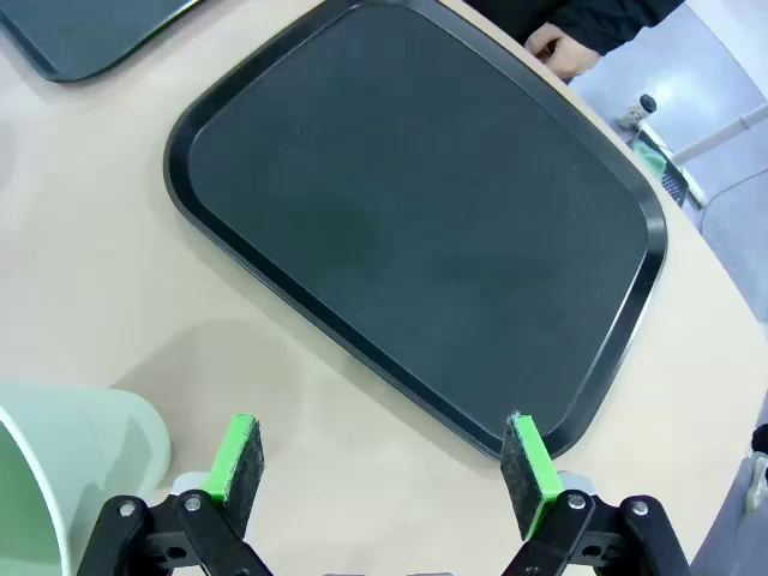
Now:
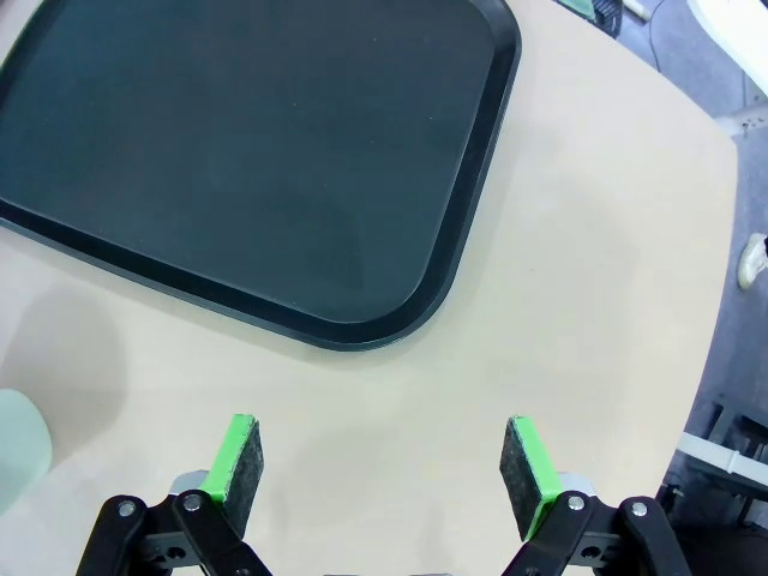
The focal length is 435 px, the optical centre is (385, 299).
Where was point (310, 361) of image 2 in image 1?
[463, 463]
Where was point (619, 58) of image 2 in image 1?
[719, 276]
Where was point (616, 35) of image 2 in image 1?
hidden
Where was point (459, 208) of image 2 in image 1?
[600, 372]
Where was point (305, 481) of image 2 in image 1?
[420, 560]
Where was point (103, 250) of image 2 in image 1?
[316, 306]
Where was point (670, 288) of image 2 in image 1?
[704, 463]
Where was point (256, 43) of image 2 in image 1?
[493, 179]
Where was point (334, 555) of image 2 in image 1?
out of view
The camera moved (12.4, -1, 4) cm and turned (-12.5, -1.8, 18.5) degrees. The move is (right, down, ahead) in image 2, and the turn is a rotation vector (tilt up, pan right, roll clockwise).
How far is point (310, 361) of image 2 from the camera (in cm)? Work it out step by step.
In image 1: (463, 463)
Lens distortion: too large to triangulate
Depth ≈ 24.1 cm
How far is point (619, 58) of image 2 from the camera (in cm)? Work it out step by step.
In image 1: (719, 276)
Lens distortion: too large to triangulate
Depth ≈ 27.1 cm
